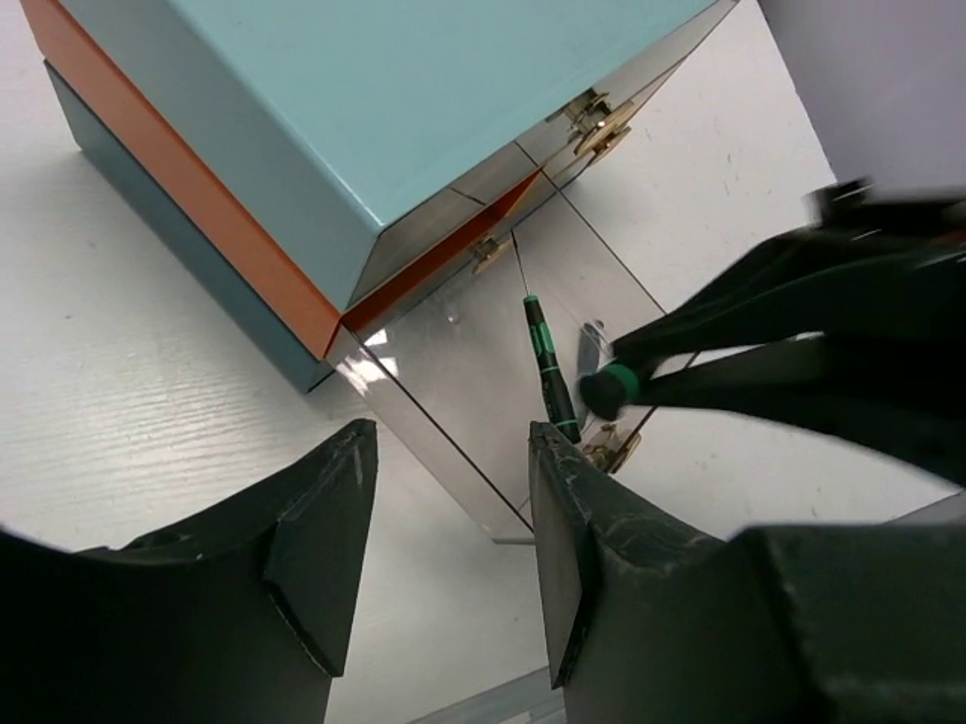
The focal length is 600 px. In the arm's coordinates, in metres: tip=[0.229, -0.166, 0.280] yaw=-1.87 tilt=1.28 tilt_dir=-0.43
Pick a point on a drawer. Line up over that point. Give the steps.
Drawer: pixel (455, 364)
Going straight down, the gripper lands at: (302, 532)
Error right in the picture ~ 0.098 m
Error up in the picture ~ 0.129 m
Picture right, in the arm's axes = (cos(yaw), sin(yaw)) = (cos(-1.87), sin(-1.87)) = (-0.295, -0.956)
Picture up, in the arm's axes = (-sin(yaw), cos(yaw)) = (0.956, -0.295)
Move = error right * picture right + error up * picture up = 0.098 * (-0.295, -0.956) + 0.129 * (0.956, -0.295) = (0.094, -0.132) m
New position = tip + move = (0.229, -0.166) + (0.094, -0.132) = (0.323, -0.298) m
Length of the move = sqrt(0.094**2 + (-0.132)**2) = 0.162 m
Already lined up (within 0.02 m)? 0.162 >= 0.02, so no
